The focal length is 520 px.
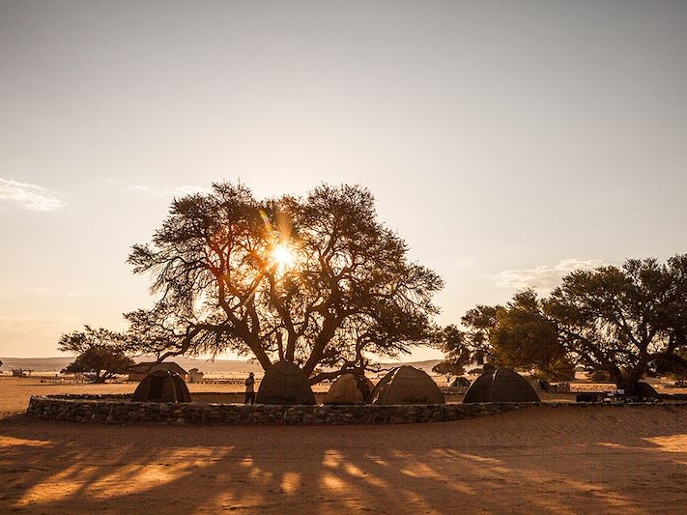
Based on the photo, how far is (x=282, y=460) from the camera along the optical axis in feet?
41.8

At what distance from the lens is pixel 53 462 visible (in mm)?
11973

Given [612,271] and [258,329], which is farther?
[612,271]

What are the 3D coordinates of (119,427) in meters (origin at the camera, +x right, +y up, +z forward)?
(-8.11, -6.16, 18.89)

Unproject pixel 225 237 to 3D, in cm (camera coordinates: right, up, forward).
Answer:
(-640, 110, 2832)

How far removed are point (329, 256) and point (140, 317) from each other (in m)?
10.6

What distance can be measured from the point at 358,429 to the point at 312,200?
14.3 m

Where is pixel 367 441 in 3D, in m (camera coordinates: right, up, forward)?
(0.76, -5.77, 16.34)

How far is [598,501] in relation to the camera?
320 inches

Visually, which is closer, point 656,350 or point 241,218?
point 241,218

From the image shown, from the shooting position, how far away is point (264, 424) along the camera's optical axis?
1972 centimetres

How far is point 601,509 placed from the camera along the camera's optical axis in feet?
25.1

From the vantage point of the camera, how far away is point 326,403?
27.2 meters

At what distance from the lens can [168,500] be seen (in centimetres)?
847

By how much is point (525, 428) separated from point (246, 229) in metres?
16.7

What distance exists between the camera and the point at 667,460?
12482 mm

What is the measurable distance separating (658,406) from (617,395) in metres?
7.81

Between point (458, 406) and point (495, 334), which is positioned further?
point (495, 334)

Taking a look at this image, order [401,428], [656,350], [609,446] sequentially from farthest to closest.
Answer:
[656,350]
[401,428]
[609,446]

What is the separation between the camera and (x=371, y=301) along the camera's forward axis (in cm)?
2834

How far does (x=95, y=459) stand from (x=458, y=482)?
8.58m

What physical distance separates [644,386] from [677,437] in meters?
20.0

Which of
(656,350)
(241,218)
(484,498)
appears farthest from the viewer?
(656,350)
